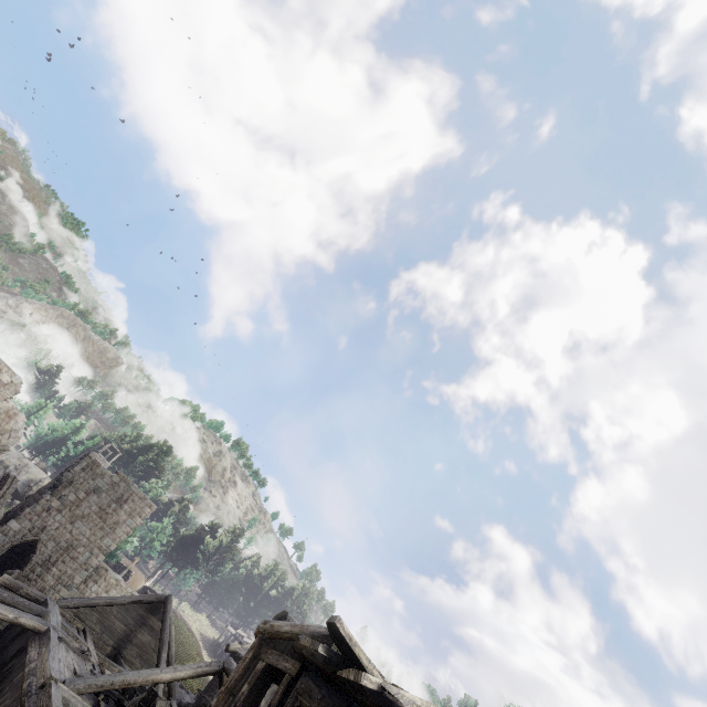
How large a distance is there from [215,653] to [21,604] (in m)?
49.0

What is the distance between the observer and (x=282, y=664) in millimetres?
7199

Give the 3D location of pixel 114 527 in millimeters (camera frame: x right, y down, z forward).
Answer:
(-17485, 12720, 25844)

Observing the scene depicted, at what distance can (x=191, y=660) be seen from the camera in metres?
35.1

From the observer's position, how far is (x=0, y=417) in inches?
904

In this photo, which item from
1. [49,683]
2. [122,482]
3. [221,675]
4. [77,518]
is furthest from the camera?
[122,482]

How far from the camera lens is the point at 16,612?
45.6 ft

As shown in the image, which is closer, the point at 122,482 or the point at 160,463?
the point at 122,482

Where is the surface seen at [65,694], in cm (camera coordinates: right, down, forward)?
(-887, 1050, 1089)

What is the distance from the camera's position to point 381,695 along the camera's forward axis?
17.9 feet

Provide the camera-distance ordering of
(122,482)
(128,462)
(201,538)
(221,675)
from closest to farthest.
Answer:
(221,675) < (122,482) < (201,538) < (128,462)

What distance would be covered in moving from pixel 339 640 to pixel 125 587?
96.1ft

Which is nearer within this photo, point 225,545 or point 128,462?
point 225,545

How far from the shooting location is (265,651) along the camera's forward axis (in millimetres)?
7688

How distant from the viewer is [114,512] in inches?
1025

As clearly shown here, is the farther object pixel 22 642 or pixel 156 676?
pixel 22 642

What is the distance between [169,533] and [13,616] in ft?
200

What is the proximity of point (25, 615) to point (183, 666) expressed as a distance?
6.88m

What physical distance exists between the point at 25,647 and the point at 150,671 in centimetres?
572

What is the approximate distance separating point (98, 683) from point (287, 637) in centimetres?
911

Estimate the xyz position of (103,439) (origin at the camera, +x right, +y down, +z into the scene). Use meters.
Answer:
(-48.40, 16.56, 68.38)

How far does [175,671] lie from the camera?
12.9 metres

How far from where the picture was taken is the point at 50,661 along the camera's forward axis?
12.0 meters
